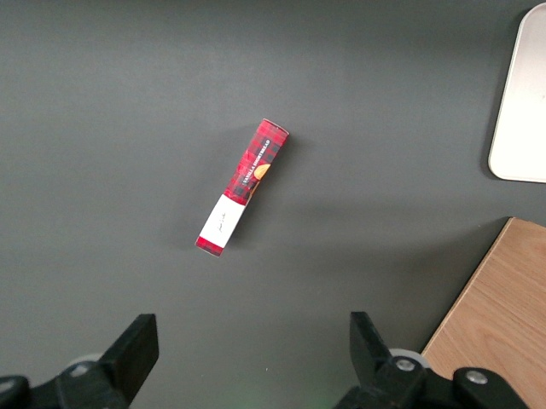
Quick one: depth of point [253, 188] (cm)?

about 49 cm

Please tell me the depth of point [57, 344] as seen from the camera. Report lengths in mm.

about 625 mm

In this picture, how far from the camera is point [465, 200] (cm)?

about 57 cm

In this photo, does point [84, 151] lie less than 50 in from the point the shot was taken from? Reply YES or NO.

YES

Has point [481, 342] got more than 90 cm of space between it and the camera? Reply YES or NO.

NO

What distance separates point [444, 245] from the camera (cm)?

about 58 cm

